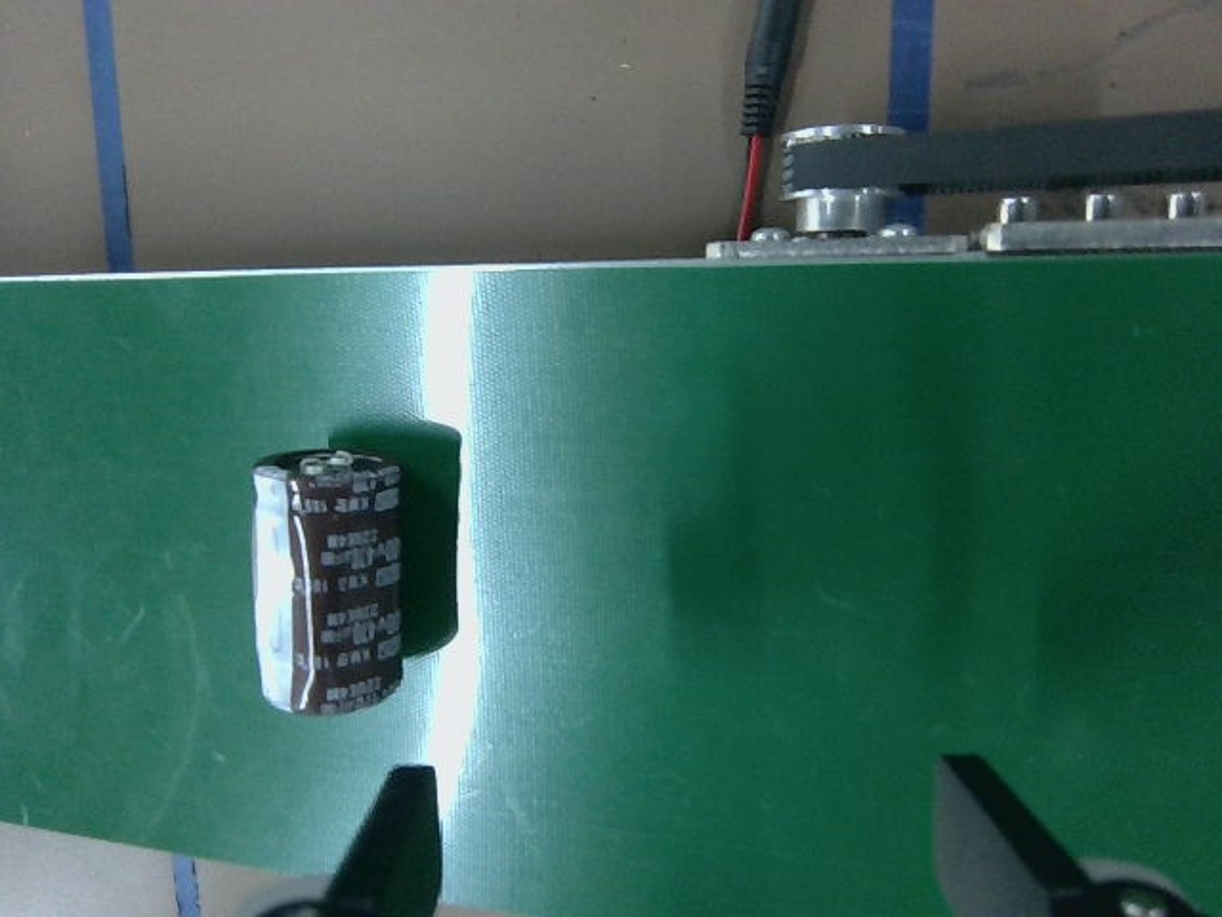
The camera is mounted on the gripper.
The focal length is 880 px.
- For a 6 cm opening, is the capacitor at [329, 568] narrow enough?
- Yes.
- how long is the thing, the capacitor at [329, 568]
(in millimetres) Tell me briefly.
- Tip to tip, the capacitor at [329, 568] measures about 57 mm.
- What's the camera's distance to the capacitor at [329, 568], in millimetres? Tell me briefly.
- The capacitor at [329, 568] appears at a camera distance of 186 mm.
